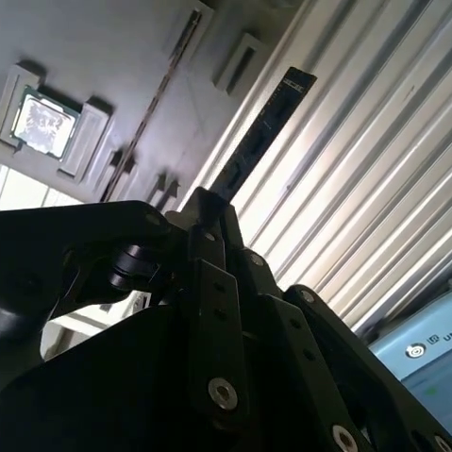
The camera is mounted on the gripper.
Input: Depth of the square silver processor chip from the viewer?
Output: 24.1 cm
Input: What's the grasp width for the square silver processor chip?
Output: 3.6 cm
